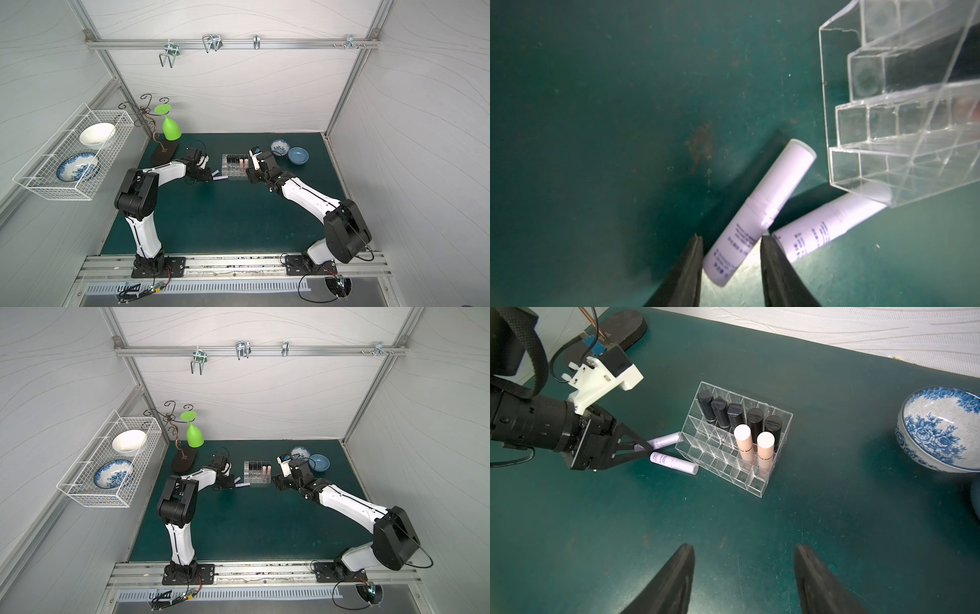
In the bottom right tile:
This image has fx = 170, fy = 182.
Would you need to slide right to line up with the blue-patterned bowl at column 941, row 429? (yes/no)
Yes
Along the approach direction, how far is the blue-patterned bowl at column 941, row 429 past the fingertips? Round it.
18 centimeters
